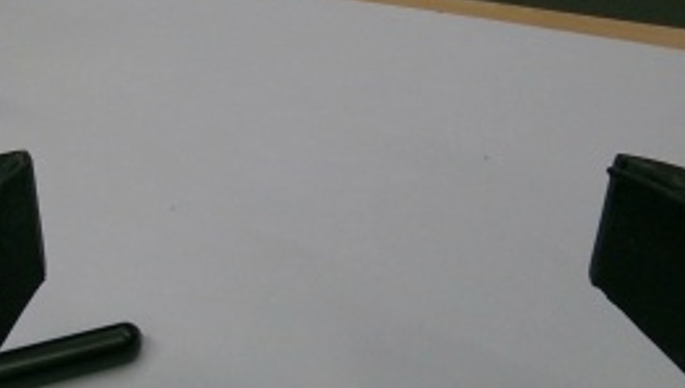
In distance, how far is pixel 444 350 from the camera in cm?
19.0

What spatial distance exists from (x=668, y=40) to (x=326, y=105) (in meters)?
0.290

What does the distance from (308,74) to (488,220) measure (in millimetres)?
145

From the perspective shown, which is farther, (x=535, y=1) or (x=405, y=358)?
(x=535, y=1)

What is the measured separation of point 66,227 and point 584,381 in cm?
19.1

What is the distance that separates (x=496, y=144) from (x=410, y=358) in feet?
0.437

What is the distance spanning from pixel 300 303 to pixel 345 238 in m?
0.037

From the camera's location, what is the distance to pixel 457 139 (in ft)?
0.936

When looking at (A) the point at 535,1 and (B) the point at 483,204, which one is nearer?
(B) the point at 483,204

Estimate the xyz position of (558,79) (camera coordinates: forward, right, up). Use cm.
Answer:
(34.0, 12.3, 6.7)

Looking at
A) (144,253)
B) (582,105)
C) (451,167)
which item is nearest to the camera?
(144,253)

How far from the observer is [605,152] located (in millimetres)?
284

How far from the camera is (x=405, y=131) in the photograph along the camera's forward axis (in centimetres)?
28.8

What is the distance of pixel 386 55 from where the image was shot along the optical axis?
1.165ft

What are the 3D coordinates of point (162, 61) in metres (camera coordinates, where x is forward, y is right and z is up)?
(0.336, -0.112, 0.083)

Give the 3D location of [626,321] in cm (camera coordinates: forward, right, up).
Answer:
(20.5, 9.3, -4.2)

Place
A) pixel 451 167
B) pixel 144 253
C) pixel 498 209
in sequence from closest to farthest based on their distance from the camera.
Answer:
pixel 144 253 < pixel 498 209 < pixel 451 167

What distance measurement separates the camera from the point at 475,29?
15.40 inches

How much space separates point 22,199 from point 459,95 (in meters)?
0.273

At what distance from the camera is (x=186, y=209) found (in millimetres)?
231

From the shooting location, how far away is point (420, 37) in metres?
0.378

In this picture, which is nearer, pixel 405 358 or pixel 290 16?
pixel 405 358

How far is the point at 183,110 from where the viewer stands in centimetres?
29.2
